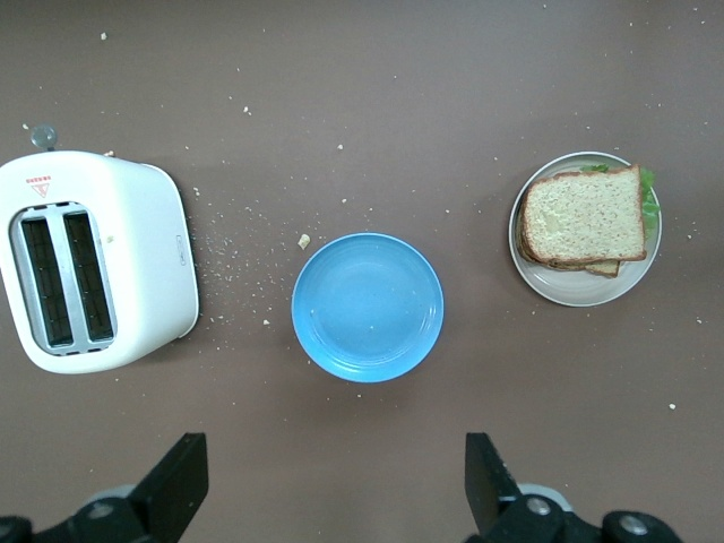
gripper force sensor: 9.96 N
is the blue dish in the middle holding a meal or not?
no, just a few crumbs

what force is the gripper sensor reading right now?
the gripper force sensor reads 9.96 N.

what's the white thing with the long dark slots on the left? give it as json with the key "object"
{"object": "toaster"}

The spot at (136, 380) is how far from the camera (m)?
0.607m.

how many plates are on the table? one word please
two

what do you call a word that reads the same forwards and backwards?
a palindrome

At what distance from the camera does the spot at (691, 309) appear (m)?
0.592m.

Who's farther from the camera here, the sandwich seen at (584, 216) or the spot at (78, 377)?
The spot at (78, 377).

